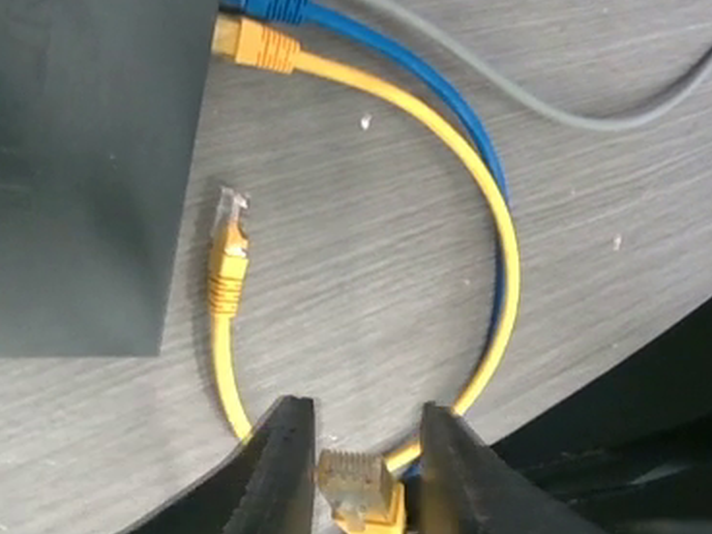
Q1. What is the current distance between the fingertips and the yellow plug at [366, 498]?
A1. About 1.7 centimetres.

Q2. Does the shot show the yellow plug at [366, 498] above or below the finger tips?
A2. Below.

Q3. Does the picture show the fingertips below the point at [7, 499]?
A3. No.

